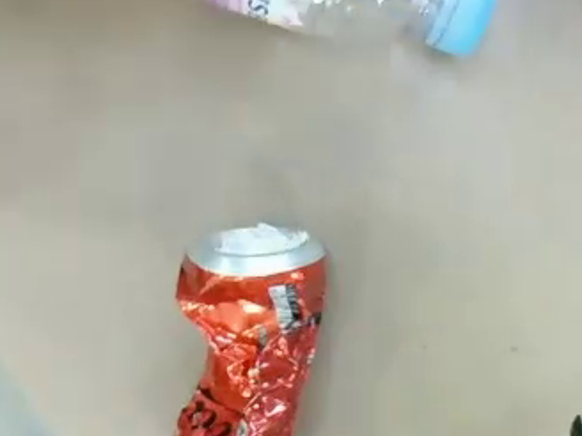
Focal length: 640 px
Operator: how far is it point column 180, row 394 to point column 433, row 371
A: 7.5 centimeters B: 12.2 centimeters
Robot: B
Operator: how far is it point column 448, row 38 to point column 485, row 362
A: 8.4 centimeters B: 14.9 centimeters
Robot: B
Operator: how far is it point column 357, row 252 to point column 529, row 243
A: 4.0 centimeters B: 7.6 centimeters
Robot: B
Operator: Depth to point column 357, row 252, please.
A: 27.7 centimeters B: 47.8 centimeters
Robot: A
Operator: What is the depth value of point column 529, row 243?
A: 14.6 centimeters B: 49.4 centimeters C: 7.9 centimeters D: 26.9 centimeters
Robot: D
